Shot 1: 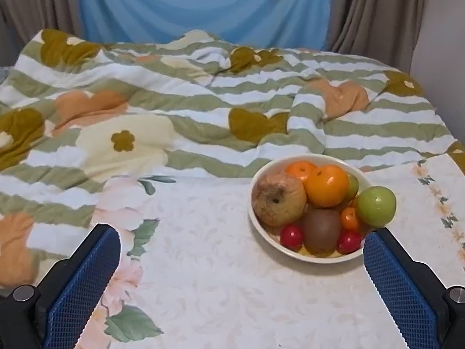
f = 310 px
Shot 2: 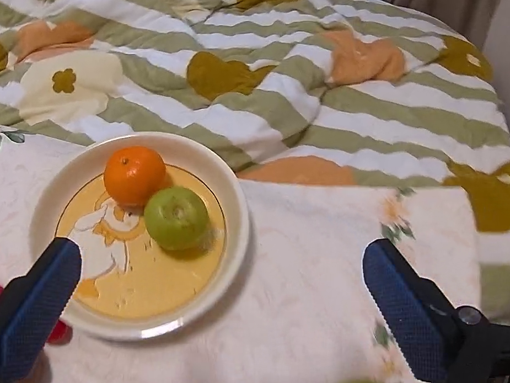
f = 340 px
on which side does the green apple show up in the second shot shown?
left

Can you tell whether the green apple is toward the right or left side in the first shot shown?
right

